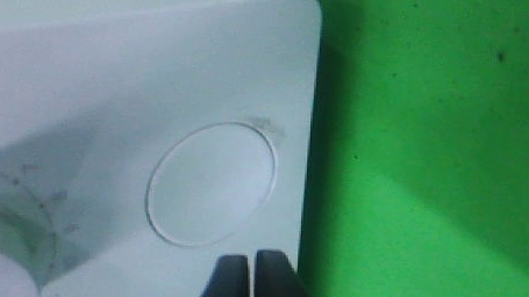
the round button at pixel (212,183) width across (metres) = 0.035
